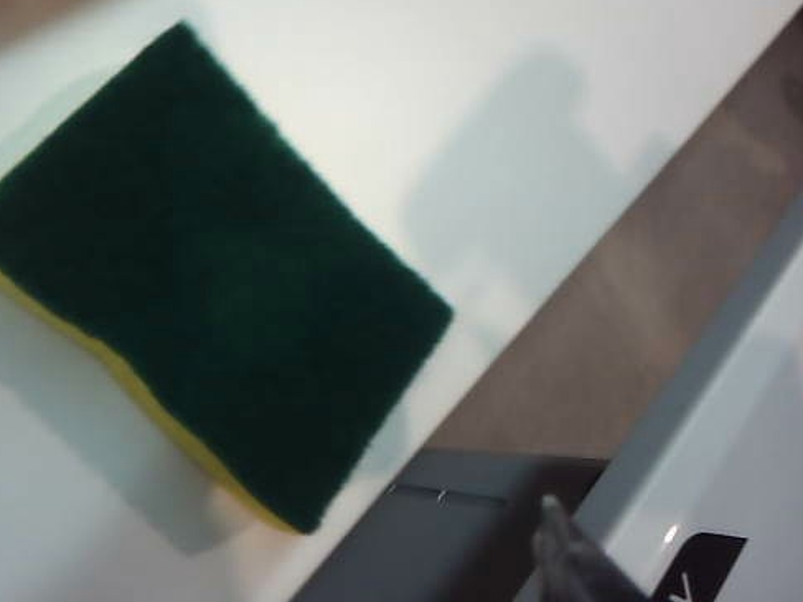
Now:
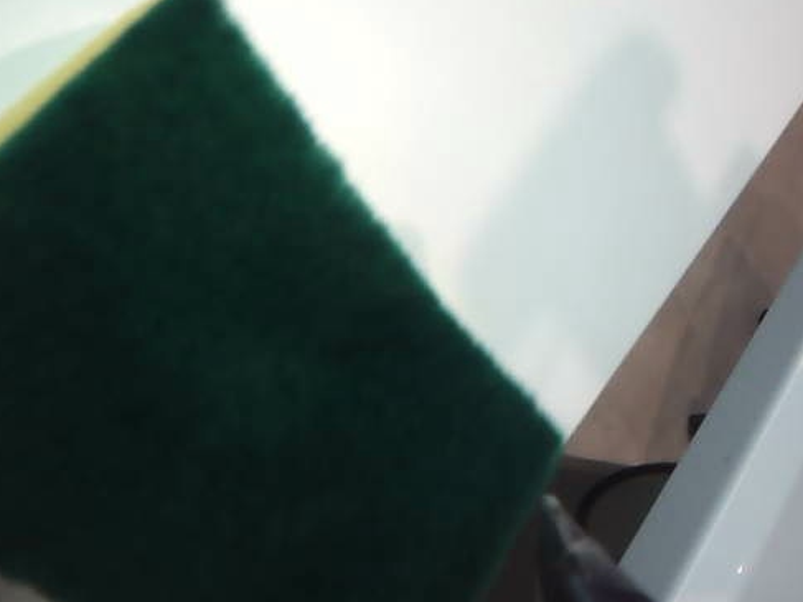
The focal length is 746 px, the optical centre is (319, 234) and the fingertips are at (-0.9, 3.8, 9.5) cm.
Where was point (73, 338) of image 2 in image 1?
[123, 208]
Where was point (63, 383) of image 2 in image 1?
[118, 232]
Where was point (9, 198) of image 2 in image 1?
[82, 134]
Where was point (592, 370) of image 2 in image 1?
[521, 296]
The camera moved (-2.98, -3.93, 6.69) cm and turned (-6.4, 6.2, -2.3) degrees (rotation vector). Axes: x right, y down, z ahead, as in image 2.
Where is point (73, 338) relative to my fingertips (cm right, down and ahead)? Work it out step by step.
Same point in image 1: (123, 208)
Lens distortion: small
Corrected for the turn = (123, 208) rotated by (6.4, -6.2, 2.3) degrees = (34, 111)
Shift in y = 111 - 338 = -227 px
Pixels from centre = 111 - 234 = -123 px
Depth = (focal length × move down - pixels from centre × move ahead) / shift = (746 × (-3.93) - (-123) × 6.69) / (-227) = (-2931.78 - (-822.87)) / (-227) = -2108.91 / (-227) = 9.3 cm
Right of the camera = (x - centre x) × depth / focal length = (73 - 319) × 9.3 / 746 = -3.1 cm
Down from the camera = (y - centre y) × depth / focal length = (338 - 234) × 9.3 / 746 = 1.3 cm
From the fingertips = (right, down, depth) - fingertips = (-3.1, 1.3, 9.3) - (-0.9, 3.8, 9.5) = (-2.2, -2.5, -0.2) cm
Is that point where the fingertips would close? no
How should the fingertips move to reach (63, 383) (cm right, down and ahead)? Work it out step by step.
Same point in image 1: (118, 232)
Lens distortion: small
Corrected for the turn = (118, 232) rotated by (6.4, -6.2, 2.3) degrees = (29, 137)
Shift in y = 137 - 383 = -246 px
Pixels from centre = 137 - 234 = -97 px
Depth = (focal length × move down - pixels from centre × move ahead) / shift = (746 × (-3.93) - (-97) × 6.69) / (-246) = (-2931.78 - (-648.93)) / (-246) = -2282.85 / (-246) = 9.3 cm
Right of the camera = (x - centre x) × depth / focal length = (63 - 319) × 9.3 / 746 = -3.2 cm
Down from the camera = (y - centre y) × depth / focal length = (383 - 234) × 9.3 / 746 = 1.9 cm
From the fingertips = (right, down, depth) - fingertips = (-3.2, 1.9, 9.3) - (-0.9, 3.8, 9.5) = (-2.3, -1.9, -0.2) cm
Is that point where the fingertips would close? maybe
